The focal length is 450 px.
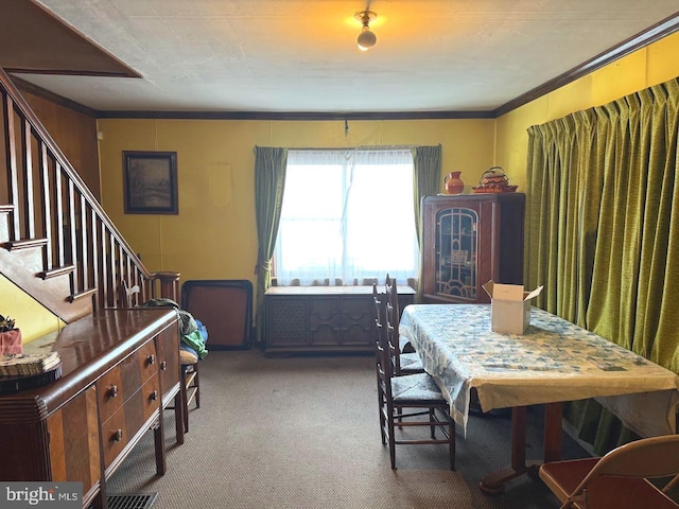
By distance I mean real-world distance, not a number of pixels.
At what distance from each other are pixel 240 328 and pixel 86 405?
3.04 metres

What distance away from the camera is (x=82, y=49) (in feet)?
9.02

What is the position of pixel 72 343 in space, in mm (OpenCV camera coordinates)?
(-1179, 391, 1973)

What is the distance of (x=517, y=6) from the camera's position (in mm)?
2129

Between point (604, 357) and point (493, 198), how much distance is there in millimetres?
1723

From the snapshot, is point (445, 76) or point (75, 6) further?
point (445, 76)

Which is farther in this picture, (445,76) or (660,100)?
(445,76)

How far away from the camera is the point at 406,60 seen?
2941 millimetres

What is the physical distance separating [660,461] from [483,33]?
85.2 inches

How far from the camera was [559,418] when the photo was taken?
7.20 ft

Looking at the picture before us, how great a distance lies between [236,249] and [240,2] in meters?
2.94

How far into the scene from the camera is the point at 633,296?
2434 mm

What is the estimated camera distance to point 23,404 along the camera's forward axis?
4.45ft

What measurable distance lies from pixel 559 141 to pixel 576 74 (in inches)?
17.8

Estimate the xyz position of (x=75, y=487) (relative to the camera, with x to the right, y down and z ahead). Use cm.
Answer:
(-92, 81, 155)

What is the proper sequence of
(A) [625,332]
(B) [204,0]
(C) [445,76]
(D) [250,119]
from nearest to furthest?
1. (B) [204,0]
2. (A) [625,332]
3. (C) [445,76]
4. (D) [250,119]

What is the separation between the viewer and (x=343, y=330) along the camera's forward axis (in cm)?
443

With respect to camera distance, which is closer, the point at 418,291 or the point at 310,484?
the point at 310,484

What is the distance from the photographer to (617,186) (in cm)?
255

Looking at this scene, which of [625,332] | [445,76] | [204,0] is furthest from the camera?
[445,76]

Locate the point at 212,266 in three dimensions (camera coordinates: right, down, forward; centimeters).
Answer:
(-134, 13, 473)

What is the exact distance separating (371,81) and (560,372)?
2454 millimetres

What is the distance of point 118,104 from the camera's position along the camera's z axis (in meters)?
4.24
